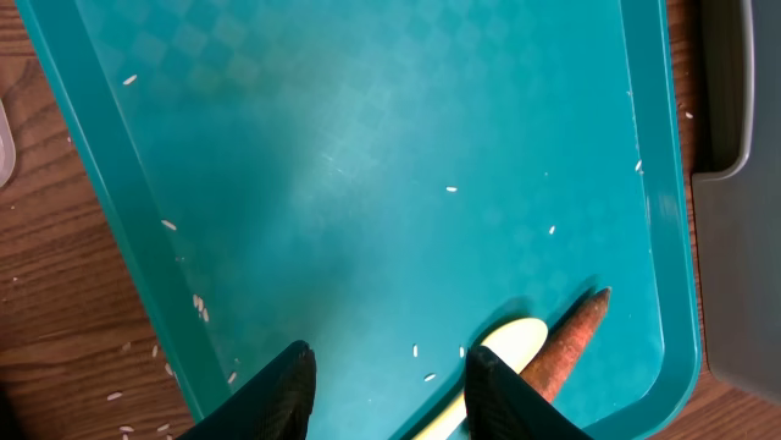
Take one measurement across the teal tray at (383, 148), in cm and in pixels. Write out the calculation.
Physical size ≈ 31.7 cm
Edge pixels: (109, 219), (686, 219)
Size in the image = 686 − 109 = 577 px
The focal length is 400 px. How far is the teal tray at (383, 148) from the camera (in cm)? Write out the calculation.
Depth = focal length × physical size ÷ size in the image = 400 × 31.7 ÷ 577 = 22.0 cm
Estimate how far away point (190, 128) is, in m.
0.183
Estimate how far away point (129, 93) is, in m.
0.174
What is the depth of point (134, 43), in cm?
17.2
